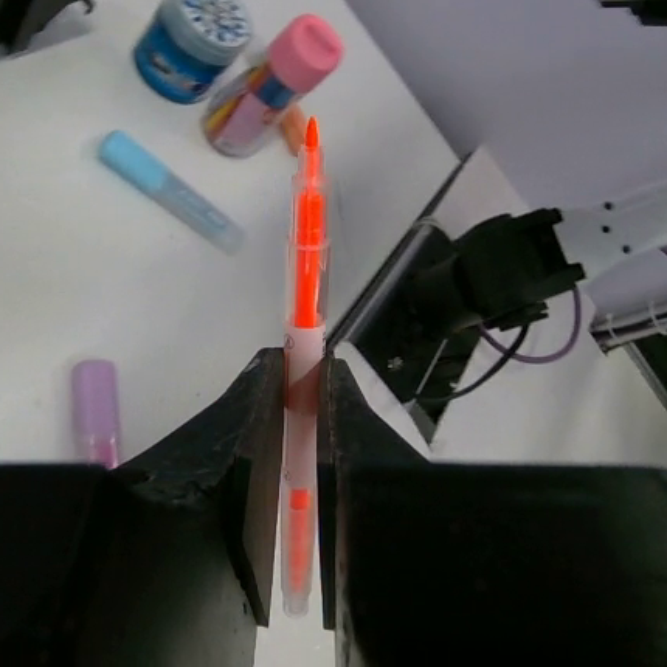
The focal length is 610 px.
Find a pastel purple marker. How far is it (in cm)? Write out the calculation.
Pixel: (93, 376)
Endpoints: (74, 415), (119, 413)
Apparent size = √((119 − 74)² + (415 − 413)²) = 45 px
Real size ≈ 2.4 cm
Distance = focal length × real size ÷ apparent size = 610 × 2.4 ÷ 45 = 32.5 cm
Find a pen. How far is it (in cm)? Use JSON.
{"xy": [311, 194], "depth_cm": 12.8}
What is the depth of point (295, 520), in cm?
16.5
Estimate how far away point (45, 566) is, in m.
0.04
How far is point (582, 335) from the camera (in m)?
0.79
